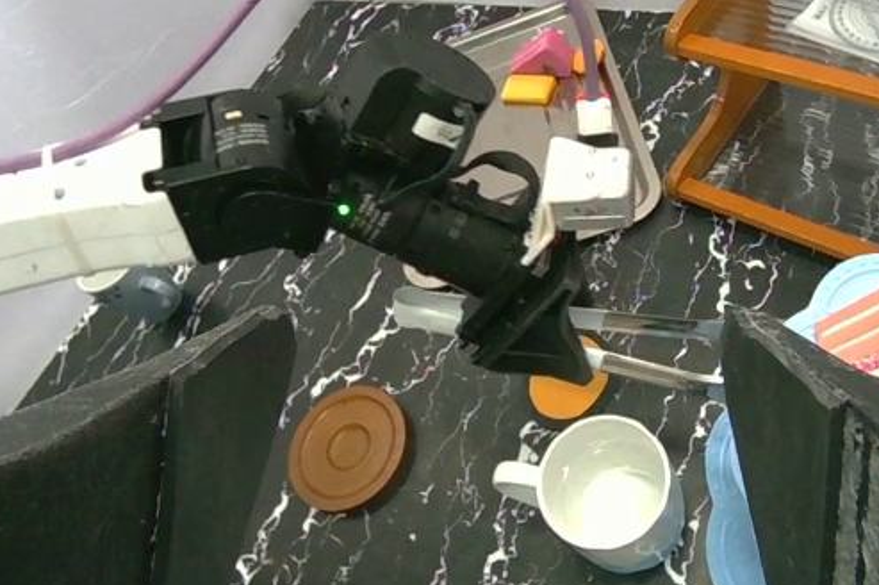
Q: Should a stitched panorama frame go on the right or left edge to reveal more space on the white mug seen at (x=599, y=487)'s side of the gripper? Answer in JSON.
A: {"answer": "right"}
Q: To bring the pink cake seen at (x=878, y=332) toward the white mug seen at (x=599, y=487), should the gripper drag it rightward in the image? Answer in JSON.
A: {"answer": "no"}
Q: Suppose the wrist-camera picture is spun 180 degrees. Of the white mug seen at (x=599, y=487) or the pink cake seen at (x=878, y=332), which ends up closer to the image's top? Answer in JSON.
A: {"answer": "the white mug"}
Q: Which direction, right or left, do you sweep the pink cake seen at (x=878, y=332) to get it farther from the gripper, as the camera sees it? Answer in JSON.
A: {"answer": "right"}
